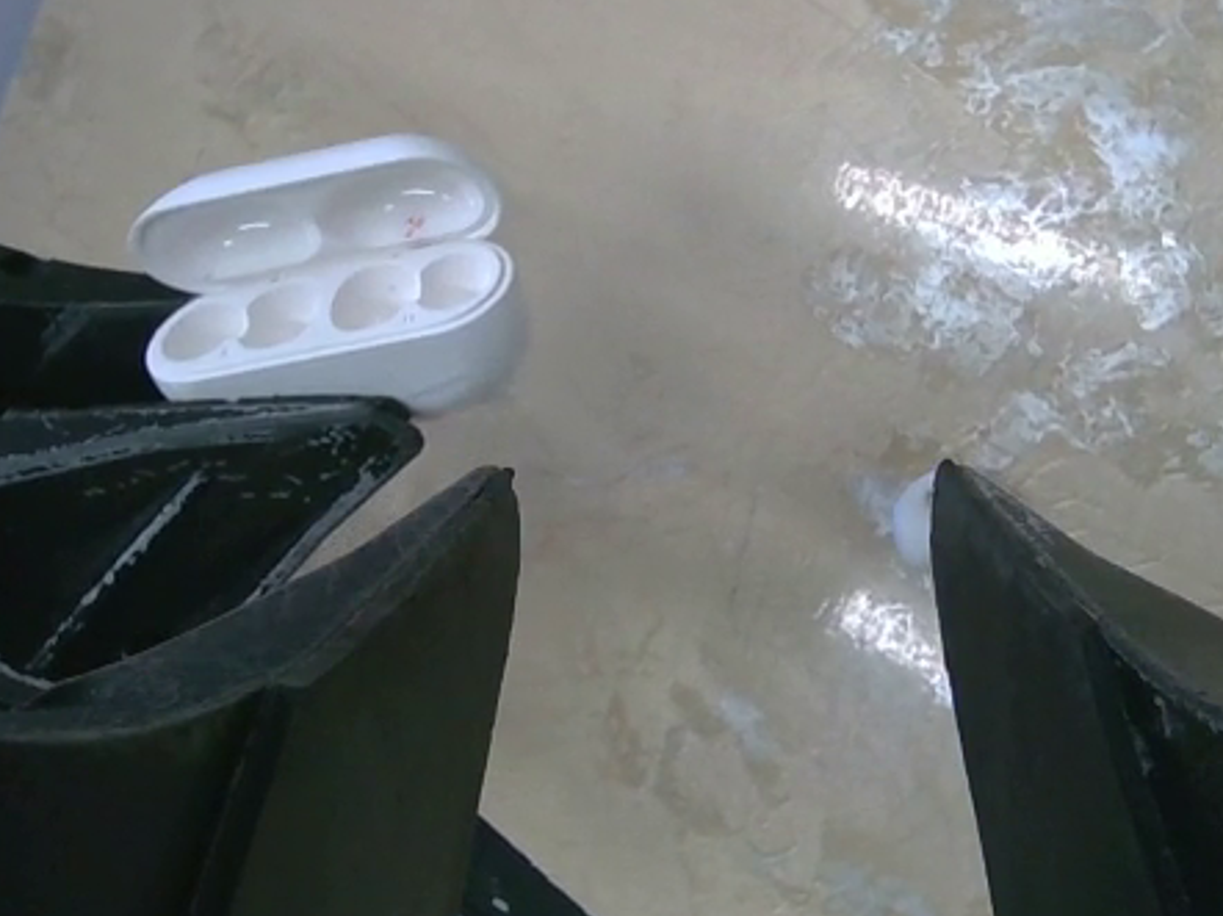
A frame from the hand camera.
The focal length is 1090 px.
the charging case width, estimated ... 4 cm
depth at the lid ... 18 cm
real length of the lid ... 6 cm
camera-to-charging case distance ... 19 cm
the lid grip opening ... 2 cm
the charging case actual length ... 6 cm
